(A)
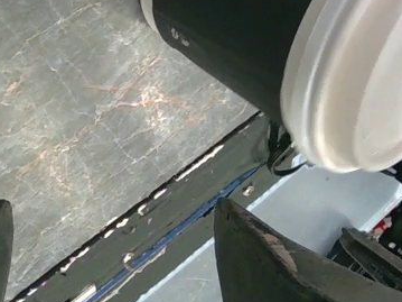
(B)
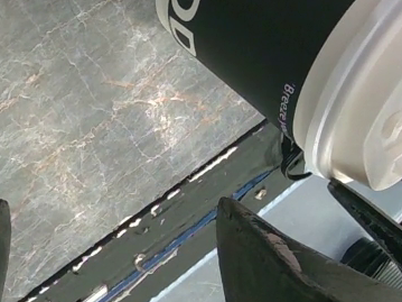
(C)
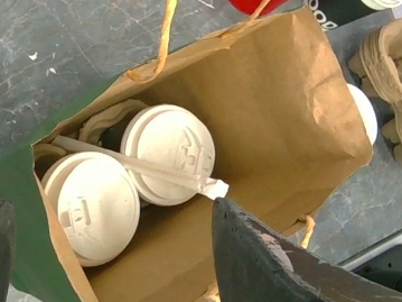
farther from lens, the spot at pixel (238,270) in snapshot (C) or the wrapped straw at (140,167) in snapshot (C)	The wrapped straw at (140,167) in snapshot (C).
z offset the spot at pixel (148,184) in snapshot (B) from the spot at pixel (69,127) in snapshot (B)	0.080m.
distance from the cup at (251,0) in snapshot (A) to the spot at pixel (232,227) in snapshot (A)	0.081m.
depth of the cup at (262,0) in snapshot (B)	0.179m.
